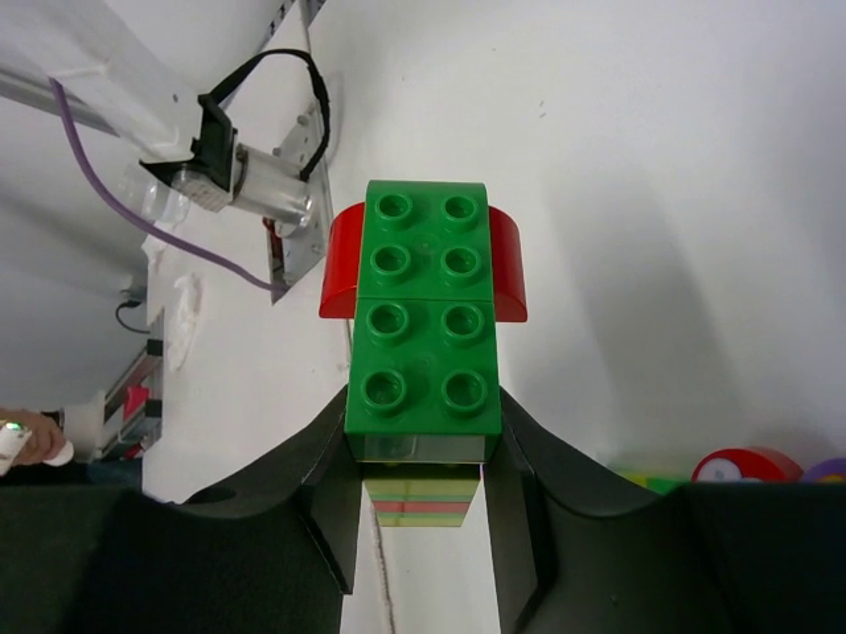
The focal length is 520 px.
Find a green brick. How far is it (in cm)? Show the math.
Position in the image: (427, 230)
Edges: (362, 239), (489, 242)
Size in the image = sqrt((489 - 362)^2 + (242 - 239)^2) = 127 px
Real size: about 3.2 cm
Depth = focal length * real size / size in the image = 520 * 3.2 / 127 = 13.1 cm
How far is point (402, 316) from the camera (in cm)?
11.5
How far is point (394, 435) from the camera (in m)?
0.104
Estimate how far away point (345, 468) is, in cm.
10.6
